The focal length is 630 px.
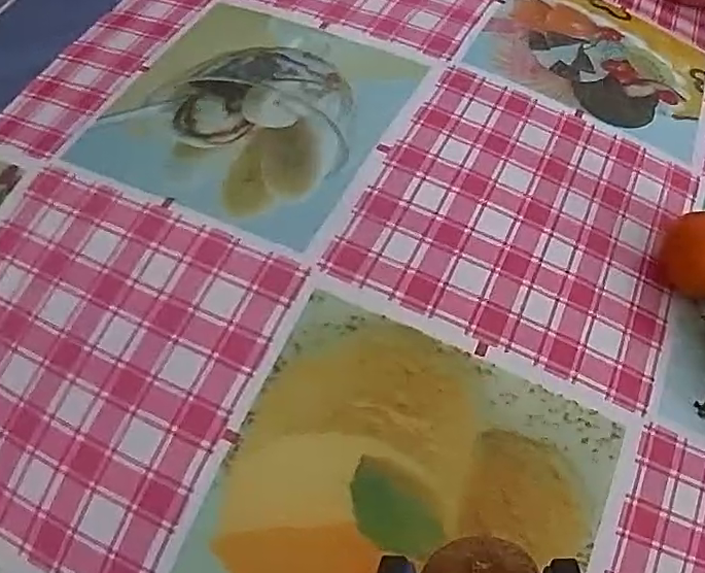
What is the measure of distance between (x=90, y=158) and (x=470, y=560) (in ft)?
0.674

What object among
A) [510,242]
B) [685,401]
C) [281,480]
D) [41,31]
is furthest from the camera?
[41,31]

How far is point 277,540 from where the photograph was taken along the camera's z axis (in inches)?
6.56

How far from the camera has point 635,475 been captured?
182mm

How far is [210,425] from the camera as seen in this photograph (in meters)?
0.183

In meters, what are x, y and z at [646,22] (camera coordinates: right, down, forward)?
(0.159, -0.161, 0.317)

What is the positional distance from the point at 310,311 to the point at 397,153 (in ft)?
0.253

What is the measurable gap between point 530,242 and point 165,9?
212mm

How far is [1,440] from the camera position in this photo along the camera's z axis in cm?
17.5

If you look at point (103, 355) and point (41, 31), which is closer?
point (103, 355)

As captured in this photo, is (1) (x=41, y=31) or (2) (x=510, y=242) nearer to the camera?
(2) (x=510, y=242)

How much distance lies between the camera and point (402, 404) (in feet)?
0.624

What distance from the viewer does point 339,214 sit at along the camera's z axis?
0.740 ft

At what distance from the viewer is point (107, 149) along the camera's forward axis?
23.6 centimetres

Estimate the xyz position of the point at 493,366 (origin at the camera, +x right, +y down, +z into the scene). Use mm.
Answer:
(45, 25, 198)

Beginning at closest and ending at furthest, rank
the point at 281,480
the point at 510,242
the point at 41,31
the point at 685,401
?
the point at 281,480
the point at 685,401
the point at 510,242
the point at 41,31

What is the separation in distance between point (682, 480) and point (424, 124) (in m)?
0.168

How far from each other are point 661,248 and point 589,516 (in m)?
0.106

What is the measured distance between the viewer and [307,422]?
0.608 ft

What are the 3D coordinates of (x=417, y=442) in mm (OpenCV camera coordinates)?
(19, 47, 184)

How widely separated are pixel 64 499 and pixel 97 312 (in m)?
0.062

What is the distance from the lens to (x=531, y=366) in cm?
19.9
